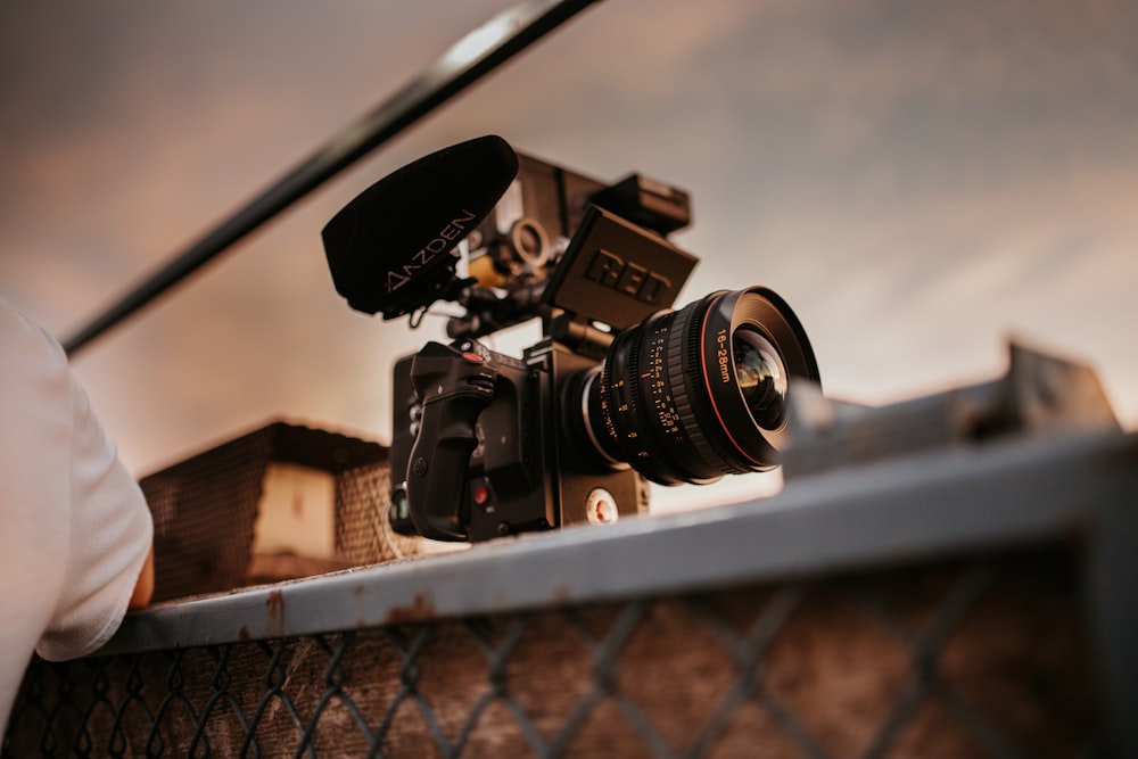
[request] Estimate the camera's range to the shotgun microphone.
(A) 0.643 m
(B) 1.095 m
[reply] (A) 0.643 m
[request] depth check: the camera monitor beyond the camera handle?
(A) No
(B) Yes
[reply] (B) Yes
[request] I need the actual distance from the shotgun microphone at column 414, row 225 to the camera handle at column 444, row 436, not the on-screen one.
(A) 0.184 m
(B) 0.087 m
(C) 0.126 m
(D) 0.059 m
[reply] (C) 0.126 m
